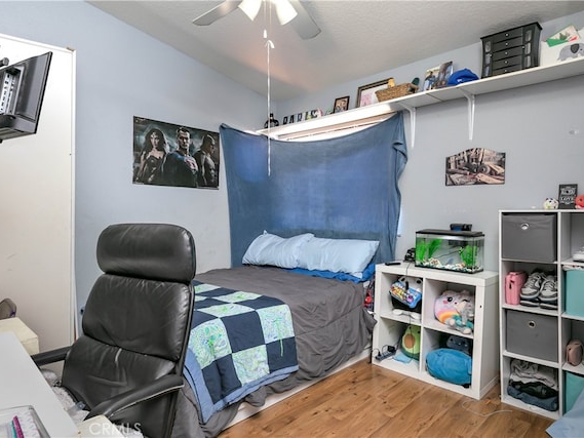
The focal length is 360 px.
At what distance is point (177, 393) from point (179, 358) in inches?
4.3

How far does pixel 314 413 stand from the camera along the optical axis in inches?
81.5

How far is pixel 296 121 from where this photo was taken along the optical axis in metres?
3.87

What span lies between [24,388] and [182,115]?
284 cm

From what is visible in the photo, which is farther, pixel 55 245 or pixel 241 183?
pixel 241 183

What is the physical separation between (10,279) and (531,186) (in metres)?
3.27

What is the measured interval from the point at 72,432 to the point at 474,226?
277 cm

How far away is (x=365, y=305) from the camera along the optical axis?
2.89 meters

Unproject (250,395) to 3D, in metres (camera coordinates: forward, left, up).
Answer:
(1.92, 0.22, -0.95)

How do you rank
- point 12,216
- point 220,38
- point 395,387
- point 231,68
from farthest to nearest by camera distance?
point 231,68, point 220,38, point 395,387, point 12,216

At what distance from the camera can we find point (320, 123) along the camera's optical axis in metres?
3.46

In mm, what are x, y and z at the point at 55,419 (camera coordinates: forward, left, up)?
(682, 458, -388)

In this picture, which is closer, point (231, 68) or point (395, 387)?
point (395, 387)

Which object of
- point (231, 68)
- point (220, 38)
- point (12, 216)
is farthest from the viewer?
point (231, 68)

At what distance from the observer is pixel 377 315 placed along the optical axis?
2.80m

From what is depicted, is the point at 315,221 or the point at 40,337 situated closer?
the point at 40,337

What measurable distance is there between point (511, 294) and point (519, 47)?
62.9 inches

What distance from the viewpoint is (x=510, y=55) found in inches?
94.2

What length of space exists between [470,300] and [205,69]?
3042mm

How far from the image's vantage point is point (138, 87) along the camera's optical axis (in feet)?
9.70

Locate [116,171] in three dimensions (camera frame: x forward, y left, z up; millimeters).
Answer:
(2843, 1413, 380)

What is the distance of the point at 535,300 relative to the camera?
221 cm

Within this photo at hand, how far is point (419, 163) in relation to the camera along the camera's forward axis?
304cm
